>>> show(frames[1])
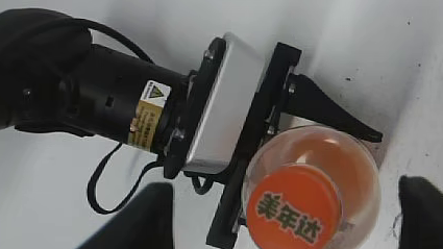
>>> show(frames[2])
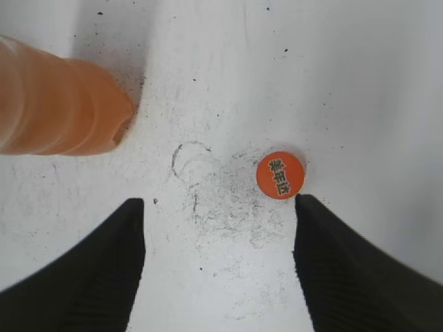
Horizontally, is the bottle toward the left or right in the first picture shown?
right
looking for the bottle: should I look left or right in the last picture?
left
